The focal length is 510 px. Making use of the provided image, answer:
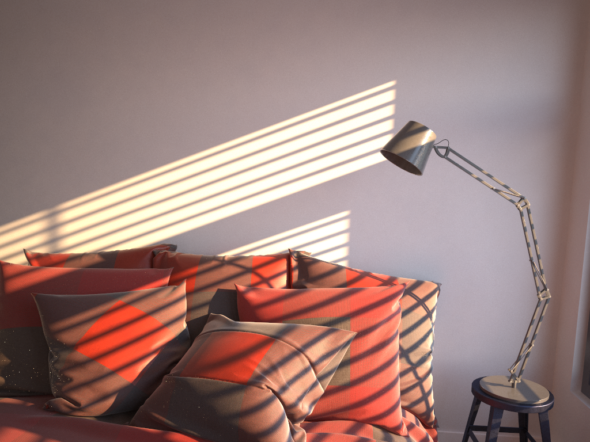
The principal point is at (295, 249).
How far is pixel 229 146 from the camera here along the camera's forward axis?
260cm

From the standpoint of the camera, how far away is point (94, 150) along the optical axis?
8.74 feet

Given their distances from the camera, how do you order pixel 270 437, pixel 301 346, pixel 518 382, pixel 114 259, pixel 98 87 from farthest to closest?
pixel 98 87, pixel 114 259, pixel 518 382, pixel 301 346, pixel 270 437

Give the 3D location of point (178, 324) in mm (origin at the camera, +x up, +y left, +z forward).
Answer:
(-311, 482, 2107)

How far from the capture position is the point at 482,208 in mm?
2535

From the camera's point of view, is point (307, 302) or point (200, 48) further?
point (200, 48)

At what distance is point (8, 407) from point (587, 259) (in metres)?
2.47

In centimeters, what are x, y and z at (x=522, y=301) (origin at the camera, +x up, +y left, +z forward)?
(-27, -115, 258)

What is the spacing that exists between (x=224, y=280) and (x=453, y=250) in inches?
45.3

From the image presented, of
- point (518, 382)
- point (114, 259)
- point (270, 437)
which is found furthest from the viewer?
point (114, 259)

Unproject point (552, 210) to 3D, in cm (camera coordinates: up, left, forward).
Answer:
(19, -127, 251)

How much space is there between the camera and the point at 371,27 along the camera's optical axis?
2473 millimetres

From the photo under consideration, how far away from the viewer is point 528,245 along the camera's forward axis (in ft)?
7.02

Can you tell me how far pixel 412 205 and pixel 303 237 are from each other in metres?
0.58

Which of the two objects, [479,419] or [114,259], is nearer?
[114,259]

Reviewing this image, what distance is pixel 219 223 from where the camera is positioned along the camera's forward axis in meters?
2.66

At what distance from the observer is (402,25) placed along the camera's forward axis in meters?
2.46

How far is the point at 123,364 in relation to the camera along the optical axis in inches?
74.2

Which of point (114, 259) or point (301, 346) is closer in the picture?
point (301, 346)

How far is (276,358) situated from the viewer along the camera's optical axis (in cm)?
174

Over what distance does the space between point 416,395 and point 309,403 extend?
58 cm

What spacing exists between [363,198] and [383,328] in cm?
81

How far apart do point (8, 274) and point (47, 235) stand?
0.58 m
